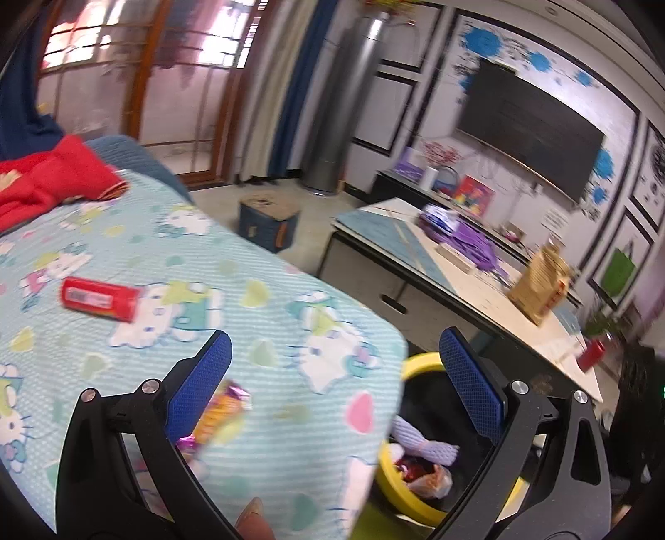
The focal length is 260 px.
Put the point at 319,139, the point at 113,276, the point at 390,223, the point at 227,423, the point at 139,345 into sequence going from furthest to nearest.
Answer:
the point at 319,139 → the point at 390,223 → the point at 113,276 → the point at 139,345 → the point at 227,423

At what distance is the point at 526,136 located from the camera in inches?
55.01

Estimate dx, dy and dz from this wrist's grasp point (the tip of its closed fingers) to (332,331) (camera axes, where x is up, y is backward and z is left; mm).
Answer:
(-33, -123, -1)

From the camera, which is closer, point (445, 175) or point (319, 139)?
point (445, 175)

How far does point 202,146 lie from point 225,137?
213 mm

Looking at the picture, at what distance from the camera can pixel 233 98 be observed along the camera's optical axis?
161.0 centimetres

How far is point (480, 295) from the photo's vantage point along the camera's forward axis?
75.5 cm

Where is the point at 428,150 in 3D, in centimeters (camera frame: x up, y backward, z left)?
(95.5, -189.1, -80.8)

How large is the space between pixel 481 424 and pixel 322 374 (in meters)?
0.167

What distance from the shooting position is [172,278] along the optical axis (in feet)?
0.816

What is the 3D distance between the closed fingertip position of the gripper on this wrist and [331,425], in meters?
0.098

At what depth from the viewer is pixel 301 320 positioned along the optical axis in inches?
10.15

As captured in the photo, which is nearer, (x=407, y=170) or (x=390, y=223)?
(x=390, y=223)

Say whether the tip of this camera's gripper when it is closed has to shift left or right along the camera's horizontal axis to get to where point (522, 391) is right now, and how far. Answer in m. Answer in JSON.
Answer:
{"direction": "right", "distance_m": 0.062}

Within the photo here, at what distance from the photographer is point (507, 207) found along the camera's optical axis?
1747 millimetres

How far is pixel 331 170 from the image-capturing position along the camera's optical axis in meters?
2.259

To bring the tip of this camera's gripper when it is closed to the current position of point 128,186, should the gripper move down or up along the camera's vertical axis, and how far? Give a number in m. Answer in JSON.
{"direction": "up", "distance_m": 0.177}

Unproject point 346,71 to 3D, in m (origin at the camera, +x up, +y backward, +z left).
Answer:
(1.672, -1.753, -0.123)

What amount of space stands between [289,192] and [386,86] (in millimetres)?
1393

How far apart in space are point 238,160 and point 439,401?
6.857 ft

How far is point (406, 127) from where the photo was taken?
2.033m

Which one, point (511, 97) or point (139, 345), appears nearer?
point (139, 345)

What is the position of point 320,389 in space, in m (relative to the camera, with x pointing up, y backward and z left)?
(-0.105, -0.197, 0.010)

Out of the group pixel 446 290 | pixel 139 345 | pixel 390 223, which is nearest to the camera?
pixel 139 345

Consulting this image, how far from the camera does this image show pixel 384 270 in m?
0.818

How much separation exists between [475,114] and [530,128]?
491mm

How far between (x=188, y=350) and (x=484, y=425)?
0.715 ft
